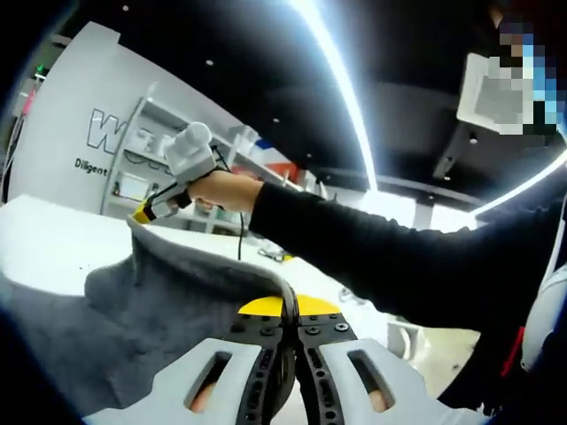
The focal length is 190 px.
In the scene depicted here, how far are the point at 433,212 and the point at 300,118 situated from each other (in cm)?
460.5

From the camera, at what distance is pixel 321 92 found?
2.204m

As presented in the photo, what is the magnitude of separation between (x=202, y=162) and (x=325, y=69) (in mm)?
2320

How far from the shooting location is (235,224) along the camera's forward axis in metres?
2.995

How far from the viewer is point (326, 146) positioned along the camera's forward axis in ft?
12.308

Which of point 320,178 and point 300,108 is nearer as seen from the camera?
point 300,108

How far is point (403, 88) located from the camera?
5.241 ft

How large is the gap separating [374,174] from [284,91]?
2.996 meters

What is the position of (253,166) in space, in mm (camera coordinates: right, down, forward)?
(-593, -836, 3292)

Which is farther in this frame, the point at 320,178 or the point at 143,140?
the point at 320,178

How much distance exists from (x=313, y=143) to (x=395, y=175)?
227.7 centimetres

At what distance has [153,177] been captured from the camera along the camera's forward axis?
2152 millimetres

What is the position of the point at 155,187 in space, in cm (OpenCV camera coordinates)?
(-188.5, -36.0, 220.9)

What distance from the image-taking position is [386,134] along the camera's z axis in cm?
272.1

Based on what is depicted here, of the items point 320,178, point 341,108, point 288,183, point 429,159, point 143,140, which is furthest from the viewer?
point 320,178

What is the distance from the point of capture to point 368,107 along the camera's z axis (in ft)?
7.432

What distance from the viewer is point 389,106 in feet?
6.726
